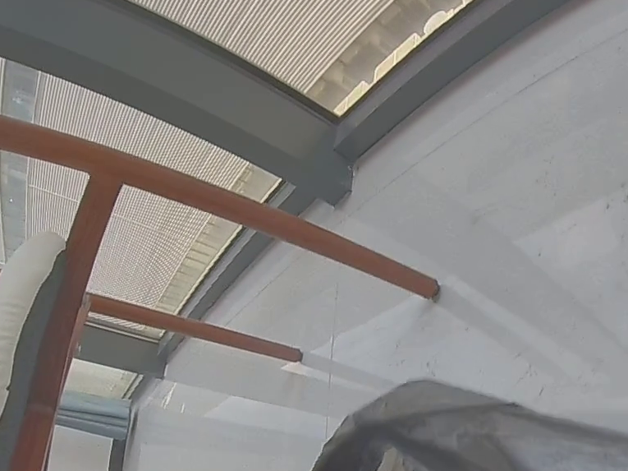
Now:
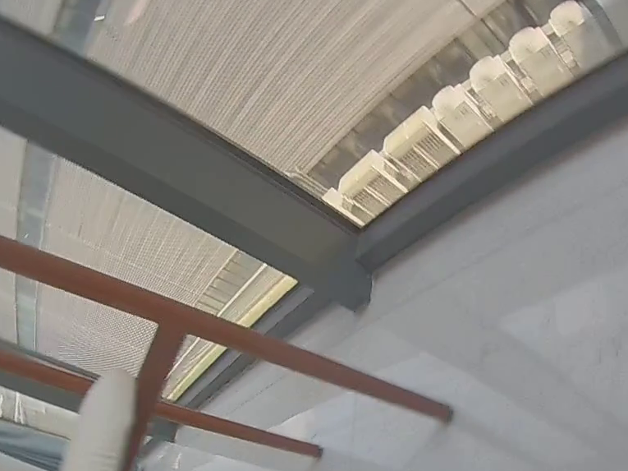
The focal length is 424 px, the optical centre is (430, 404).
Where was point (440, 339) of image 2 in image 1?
[424, 217]
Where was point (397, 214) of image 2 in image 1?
[376, 97]
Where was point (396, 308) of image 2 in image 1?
[376, 196]
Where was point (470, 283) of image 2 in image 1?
[456, 153]
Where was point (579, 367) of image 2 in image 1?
[581, 218]
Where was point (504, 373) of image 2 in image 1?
[495, 238]
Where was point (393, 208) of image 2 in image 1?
[372, 91]
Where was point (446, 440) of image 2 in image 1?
[431, 321]
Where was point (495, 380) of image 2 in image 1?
[485, 247]
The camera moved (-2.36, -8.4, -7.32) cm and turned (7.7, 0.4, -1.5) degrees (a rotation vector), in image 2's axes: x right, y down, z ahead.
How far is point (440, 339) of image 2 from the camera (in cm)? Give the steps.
Match in image 1: (424, 217)
Lens distortion: too large to triangulate
Depth by eye ≈ 68.9 cm
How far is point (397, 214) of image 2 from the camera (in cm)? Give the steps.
Match in image 1: (376, 97)
Lens distortion: too large to triangulate
Depth by eye ≈ 84.5 cm
